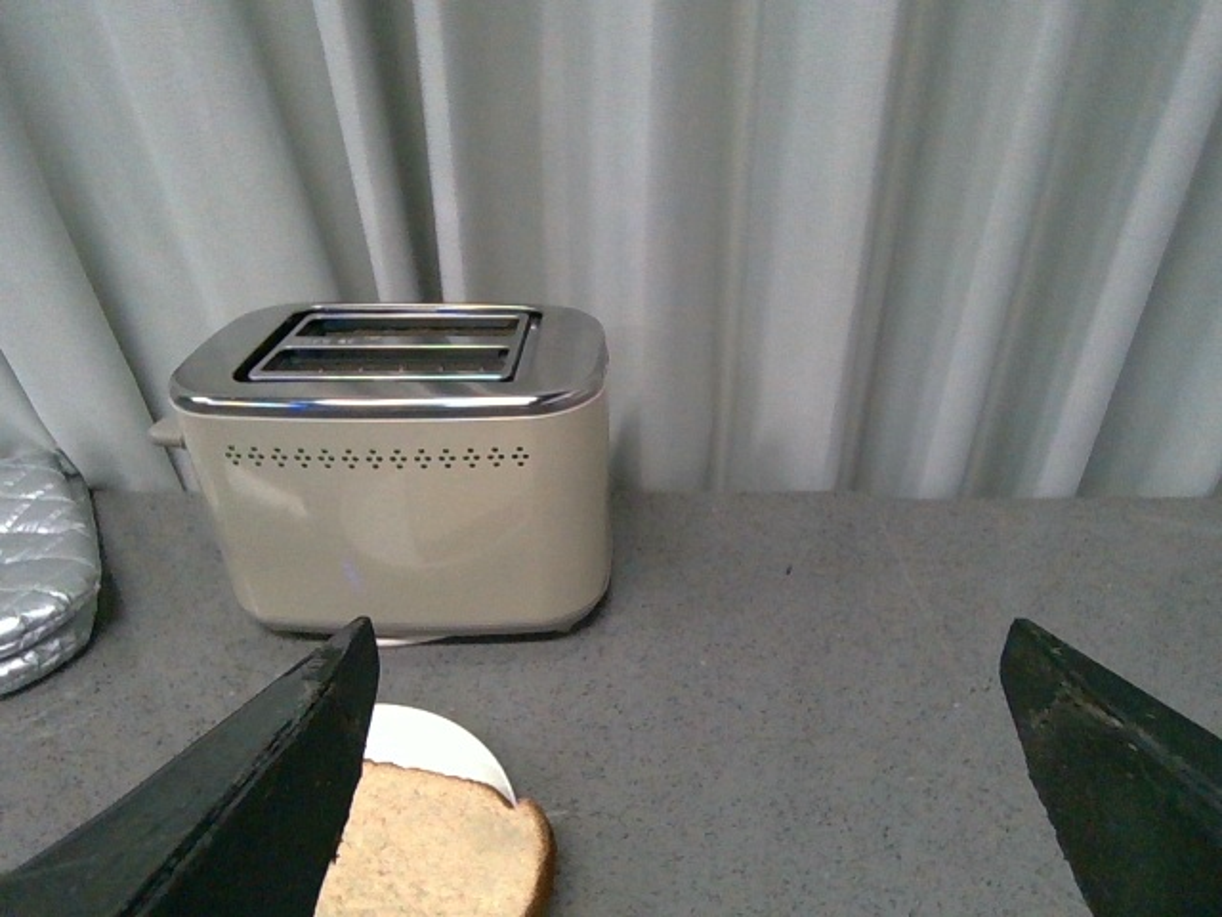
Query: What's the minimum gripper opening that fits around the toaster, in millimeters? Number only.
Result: 236
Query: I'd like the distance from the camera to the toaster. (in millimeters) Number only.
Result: 428
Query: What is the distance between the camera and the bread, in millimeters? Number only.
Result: 344
